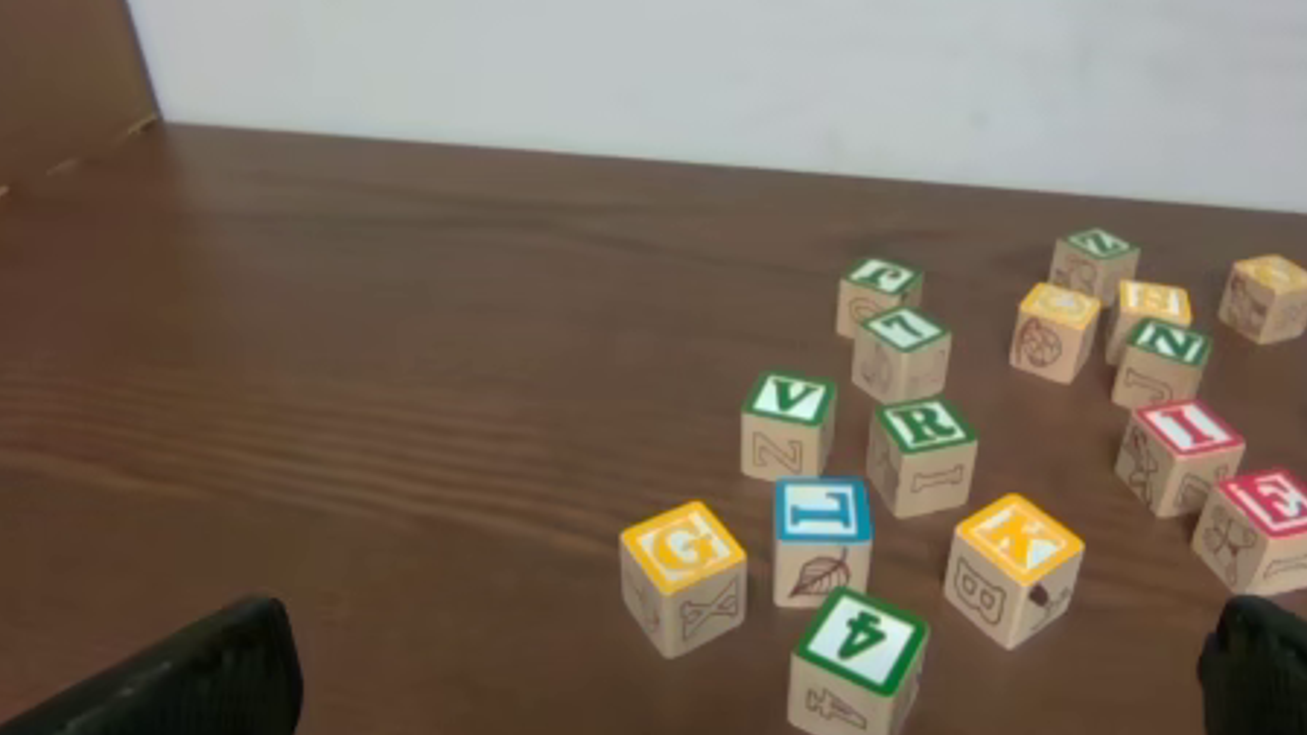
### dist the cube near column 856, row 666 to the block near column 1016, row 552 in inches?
About 2.7 inches.

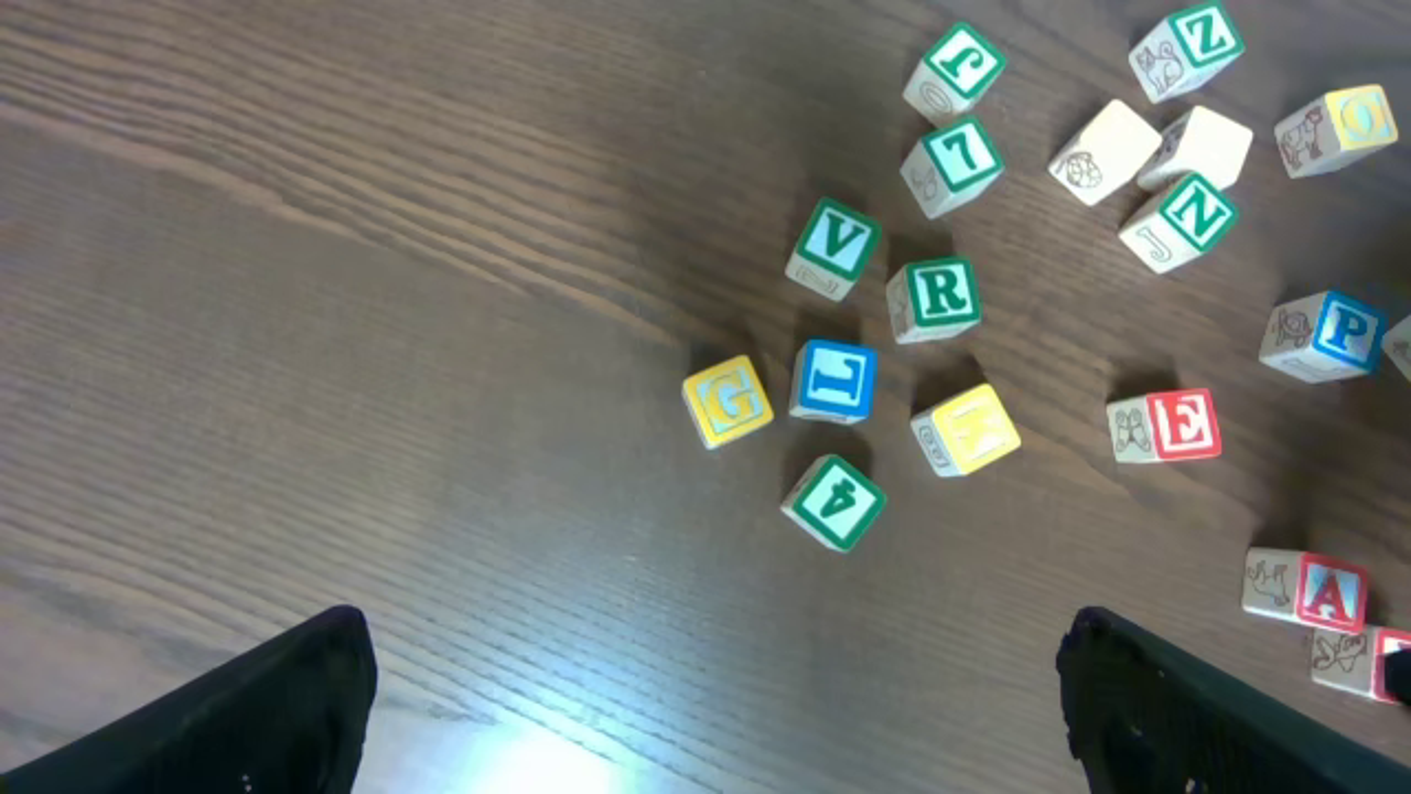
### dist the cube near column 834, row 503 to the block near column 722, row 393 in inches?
About 2.6 inches.

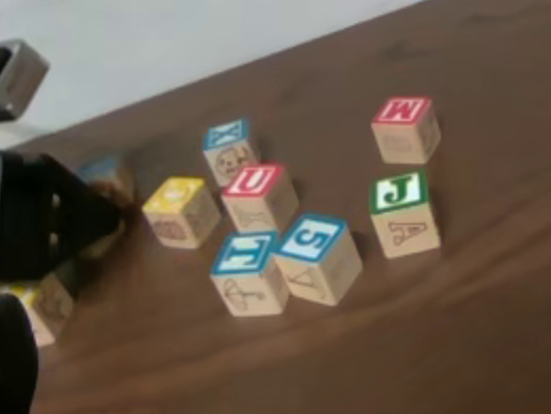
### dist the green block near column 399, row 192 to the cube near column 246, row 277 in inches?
About 3.4 inches.

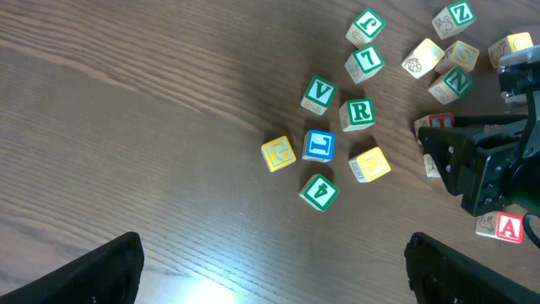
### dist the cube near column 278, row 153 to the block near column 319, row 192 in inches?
About 2.4 inches.

